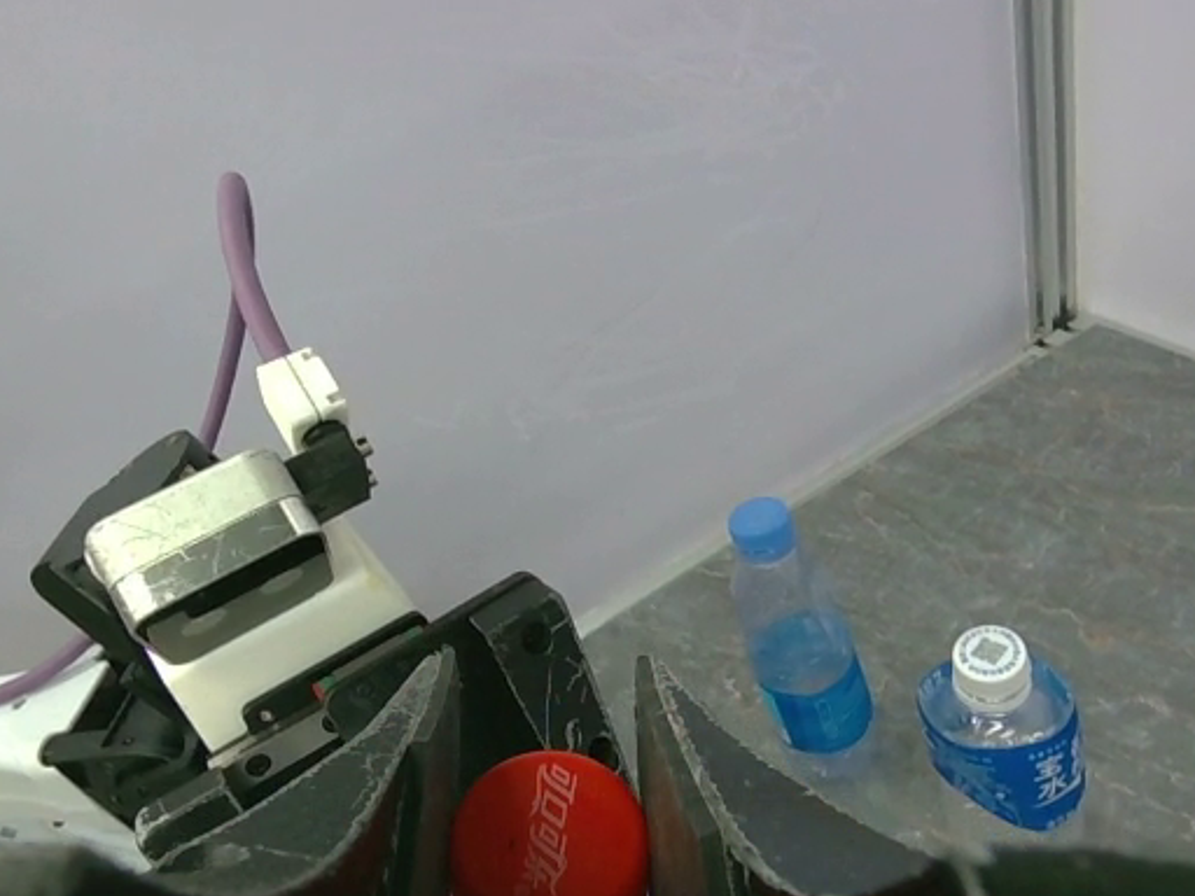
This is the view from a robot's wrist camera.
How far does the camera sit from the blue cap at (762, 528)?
Approx. 470 millimetres.
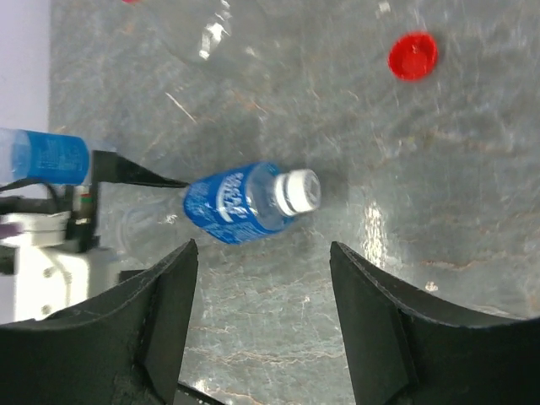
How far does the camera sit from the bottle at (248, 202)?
Approx. 227 millimetres.
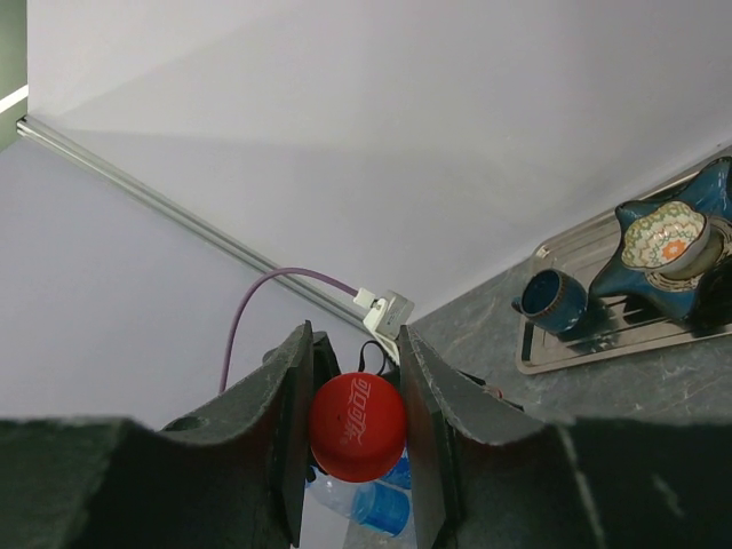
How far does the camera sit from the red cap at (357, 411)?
Approx. 122 millimetres.
